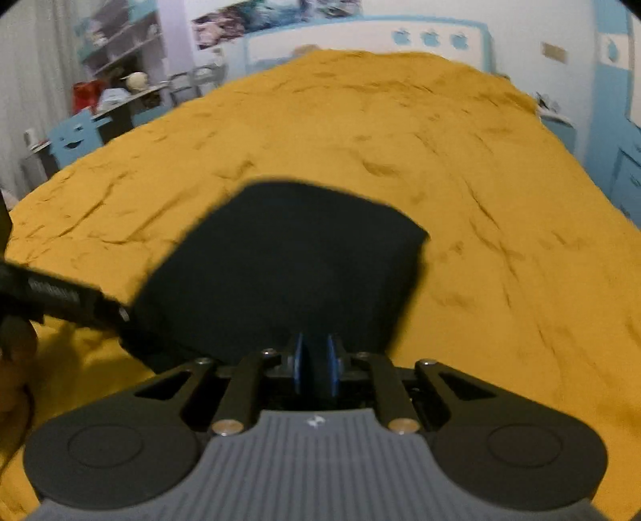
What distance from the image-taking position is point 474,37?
115.9 centimetres

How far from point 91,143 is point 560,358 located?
7.845 ft

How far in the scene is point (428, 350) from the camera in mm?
185

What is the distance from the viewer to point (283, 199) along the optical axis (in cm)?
22.4

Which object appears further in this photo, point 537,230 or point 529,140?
point 529,140

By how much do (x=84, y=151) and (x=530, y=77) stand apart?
2.976 m

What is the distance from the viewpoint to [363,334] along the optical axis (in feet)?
0.459

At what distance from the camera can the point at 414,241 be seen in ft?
0.605

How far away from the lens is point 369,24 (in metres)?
1.344

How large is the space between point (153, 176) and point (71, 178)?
441mm

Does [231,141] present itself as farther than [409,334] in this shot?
Yes

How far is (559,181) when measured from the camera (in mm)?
365

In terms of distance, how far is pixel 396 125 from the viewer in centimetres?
60.1

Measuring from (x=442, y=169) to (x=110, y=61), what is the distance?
3.026 meters

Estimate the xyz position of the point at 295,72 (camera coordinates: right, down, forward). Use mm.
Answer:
(-107, -935, 1203)

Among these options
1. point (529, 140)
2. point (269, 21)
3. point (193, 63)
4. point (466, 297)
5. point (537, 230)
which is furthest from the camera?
point (193, 63)

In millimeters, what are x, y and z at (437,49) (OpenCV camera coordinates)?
(709, -1289, 1296)

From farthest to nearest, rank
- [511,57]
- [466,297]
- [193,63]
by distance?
[193,63]
[511,57]
[466,297]

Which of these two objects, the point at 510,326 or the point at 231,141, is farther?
the point at 231,141

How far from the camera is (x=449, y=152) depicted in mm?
464

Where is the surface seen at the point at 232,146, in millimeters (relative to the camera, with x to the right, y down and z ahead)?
(-196, -281, 632)

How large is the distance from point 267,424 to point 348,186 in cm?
35.3

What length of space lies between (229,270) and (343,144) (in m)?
0.401
